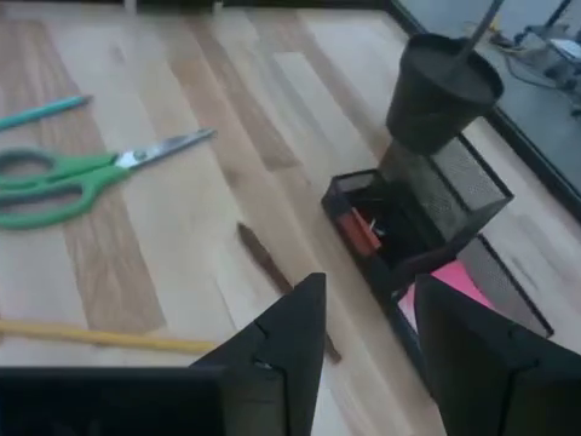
tool tip to the yellow pencil at (40,331) = 250 millimeters.
